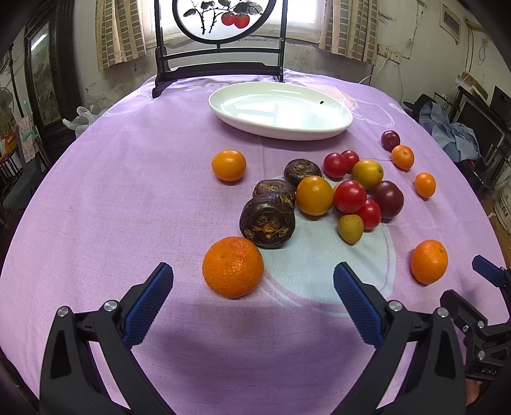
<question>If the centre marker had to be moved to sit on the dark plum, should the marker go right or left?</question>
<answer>right</answer>
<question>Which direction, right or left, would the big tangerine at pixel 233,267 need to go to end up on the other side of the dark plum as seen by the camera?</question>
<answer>right</answer>
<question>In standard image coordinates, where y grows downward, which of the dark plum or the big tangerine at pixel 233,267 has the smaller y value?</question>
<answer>the dark plum</answer>
